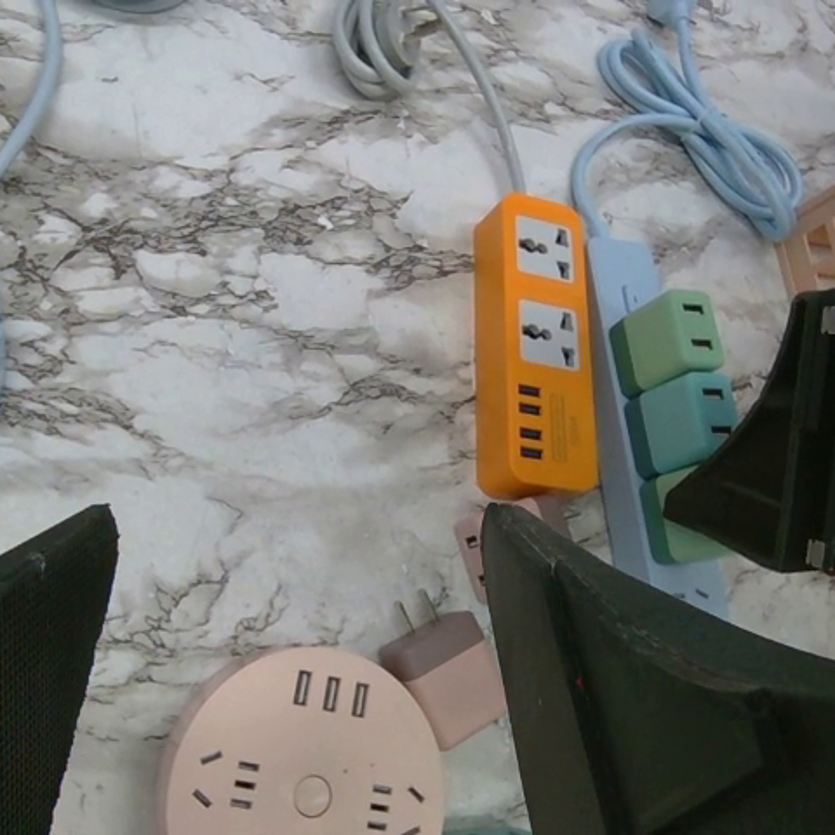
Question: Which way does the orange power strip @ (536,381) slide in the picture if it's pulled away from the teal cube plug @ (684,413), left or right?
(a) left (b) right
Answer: a

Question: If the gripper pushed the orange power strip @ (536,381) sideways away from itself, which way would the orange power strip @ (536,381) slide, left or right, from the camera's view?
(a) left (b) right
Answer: b

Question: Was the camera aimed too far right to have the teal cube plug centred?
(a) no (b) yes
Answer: a

